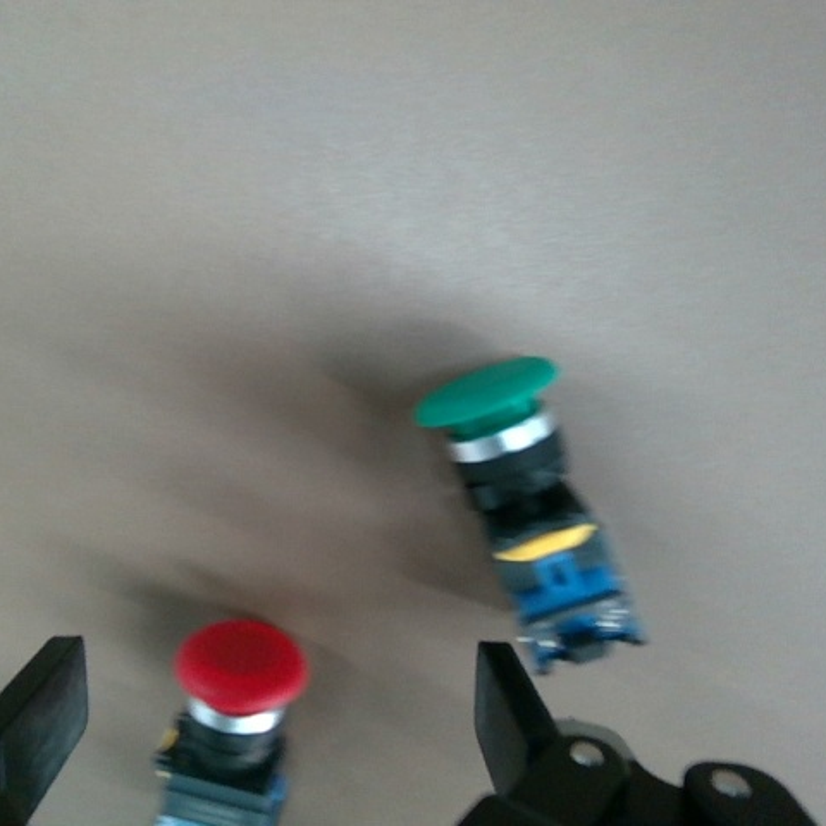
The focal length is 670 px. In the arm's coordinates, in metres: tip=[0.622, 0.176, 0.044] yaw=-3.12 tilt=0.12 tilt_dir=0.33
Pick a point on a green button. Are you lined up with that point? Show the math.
Green button: at (508, 439)
Going straight down, the gripper lands at: (314, 577)
Error right in the image ≈ 0.055 m
Error up in the image ≈ 0.052 m
Image right, in the arm's axes = (cos(yaw), sin(yaw)) = (cos(-3.12), sin(-3.12)) = (-1.000, -0.022)
Image up, in the arm's axes = (-sin(yaw), cos(yaw)) = (0.022, -1.000)
Move = error right · image right + error up · image up = 0.055 · (-1.000, -0.022) + 0.052 · (0.022, -1.000) = (-0.054, -0.053) m
Goal = tip + move = (0.622, 0.176) + (-0.054, -0.053) = (0.568, 0.123) m
Distance to move = √((-0.054)² + (-0.053)²) = 0.076 m
Lined up (within 0.02 m)? 0.076 ≥ 0.02, so no
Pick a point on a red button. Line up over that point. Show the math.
Red button: at (240, 668)
Going straight down, the gripper lands at: (314, 577)
Error right in the image ≈ -0.019 m
Error up in the image ≈ -0.020 m
Image right, in the arm's axes = (cos(yaw), sin(yaw)) = (cos(-3.12), sin(-3.12)) = (-1.000, -0.022)
Image up, in the arm's axes = (-sin(yaw), cos(yaw)) = (0.022, -1.000)
Move = error right · image right + error up · image up = -0.019 · (-1.000, -0.022) + (-0.020) · (0.022, -1.000) = (0.019, 0.020) m
Goal = tip + move = (0.622, 0.176) + (0.019, 0.020) = (0.641, 0.196) m
Distance to move = √(0.019² + 0.020²) = 0.028 m
Lined up before moving (within 0.02 m)? 0.028 ≥ 0.02, so no
